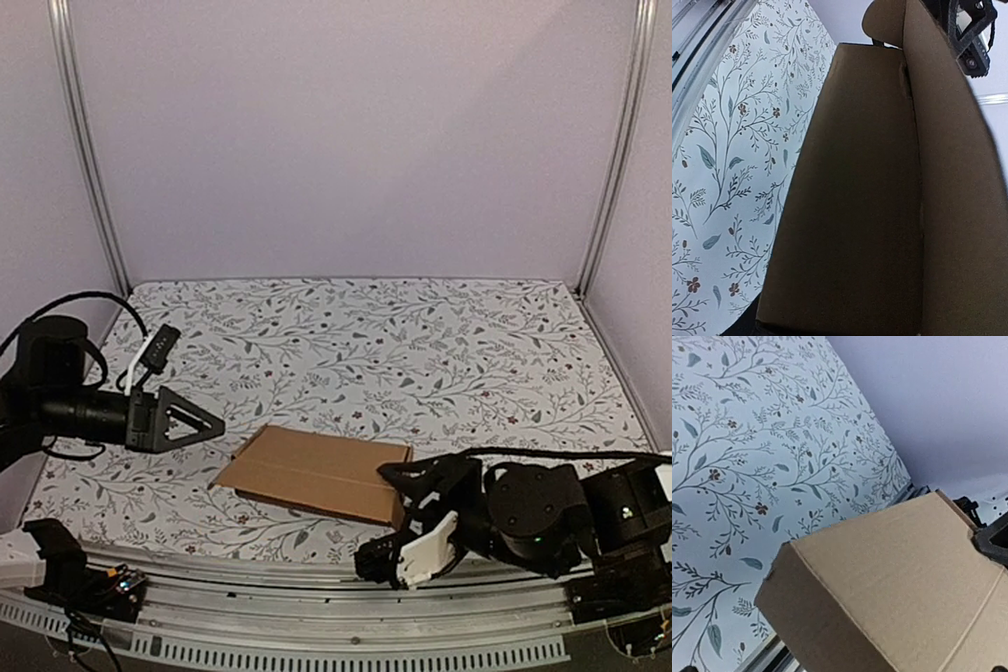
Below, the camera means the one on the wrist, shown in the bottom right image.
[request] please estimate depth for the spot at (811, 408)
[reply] approx. 57 cm
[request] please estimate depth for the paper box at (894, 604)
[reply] approx. 15 cm
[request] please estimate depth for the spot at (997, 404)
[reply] approx. 68 cm
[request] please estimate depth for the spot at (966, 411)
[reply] approx. 72 cm
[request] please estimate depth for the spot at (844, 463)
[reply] approx. 59 cm
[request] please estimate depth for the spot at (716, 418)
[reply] approx. 40 cm
